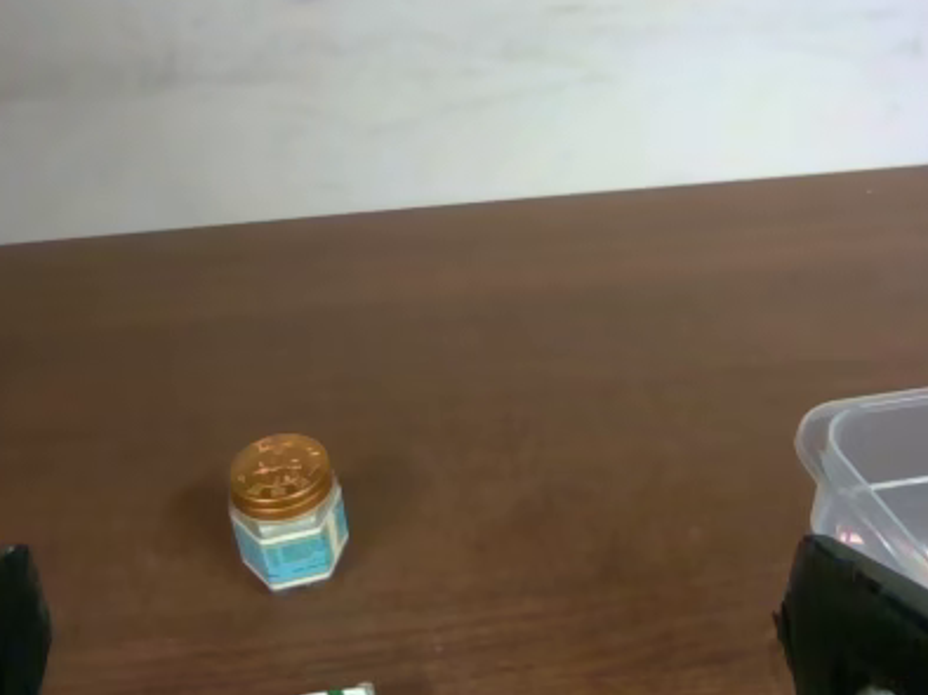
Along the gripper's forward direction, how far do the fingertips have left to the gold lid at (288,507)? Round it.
Approximately 0.15 m.
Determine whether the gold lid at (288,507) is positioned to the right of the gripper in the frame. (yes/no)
No.
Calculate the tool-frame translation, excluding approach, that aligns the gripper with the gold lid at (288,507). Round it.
Left by 0.05 m, down by 0.12 m.
